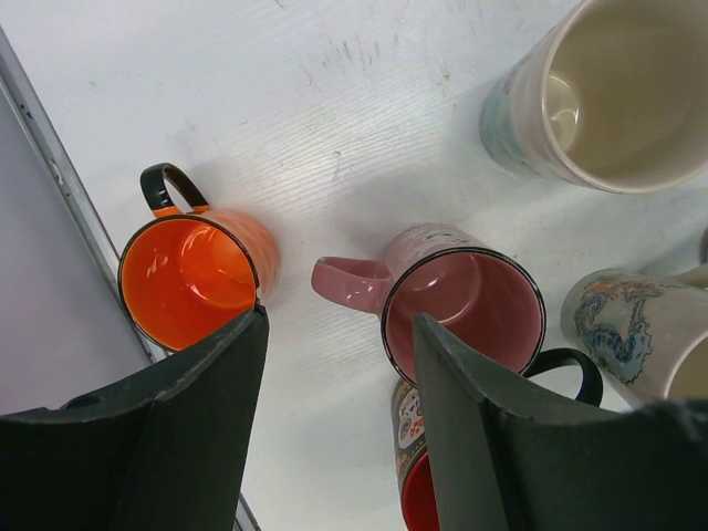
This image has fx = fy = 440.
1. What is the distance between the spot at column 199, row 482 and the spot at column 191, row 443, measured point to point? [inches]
0.4 in
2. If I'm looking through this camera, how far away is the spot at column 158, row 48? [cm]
31.4 cm
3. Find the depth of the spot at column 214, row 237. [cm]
34.0 cm
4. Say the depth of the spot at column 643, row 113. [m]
0.247 m
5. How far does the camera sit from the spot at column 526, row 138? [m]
0.220 m
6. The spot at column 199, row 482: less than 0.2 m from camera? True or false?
true
